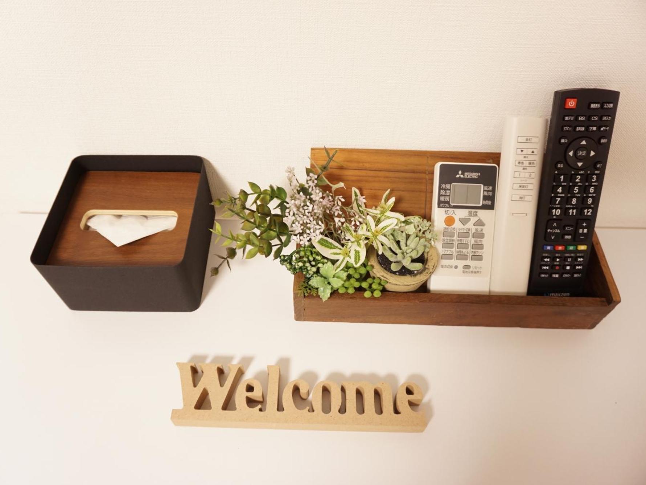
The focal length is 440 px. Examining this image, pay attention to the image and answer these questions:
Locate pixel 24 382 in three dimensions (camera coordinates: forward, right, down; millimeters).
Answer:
(641, -440, 207)

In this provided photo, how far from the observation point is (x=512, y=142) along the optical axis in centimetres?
62

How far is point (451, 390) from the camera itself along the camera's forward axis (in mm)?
637

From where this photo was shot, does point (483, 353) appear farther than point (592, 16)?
Yes

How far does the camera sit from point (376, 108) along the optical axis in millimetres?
654

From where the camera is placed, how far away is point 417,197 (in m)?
0.70

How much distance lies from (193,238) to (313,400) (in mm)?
295

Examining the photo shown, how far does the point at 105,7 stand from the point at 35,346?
19.9 inches

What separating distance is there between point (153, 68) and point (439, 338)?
1.89ft

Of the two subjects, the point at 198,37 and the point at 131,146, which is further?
the point at 131,146

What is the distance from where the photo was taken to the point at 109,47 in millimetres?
598

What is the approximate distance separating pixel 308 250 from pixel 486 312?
0.90 ft

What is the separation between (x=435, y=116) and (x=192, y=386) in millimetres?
522

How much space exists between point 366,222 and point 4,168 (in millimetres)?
642

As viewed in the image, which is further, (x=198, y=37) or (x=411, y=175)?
(x=411, y=175)

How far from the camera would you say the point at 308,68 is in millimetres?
611

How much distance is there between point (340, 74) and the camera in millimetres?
617

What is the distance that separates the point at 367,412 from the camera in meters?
0.59

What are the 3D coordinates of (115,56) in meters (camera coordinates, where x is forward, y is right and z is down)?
(0.61, -0.29, -0.26)

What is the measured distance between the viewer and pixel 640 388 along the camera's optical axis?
649mm

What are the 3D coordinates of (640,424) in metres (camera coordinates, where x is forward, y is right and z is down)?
(0.62, 0.44, 0.25)
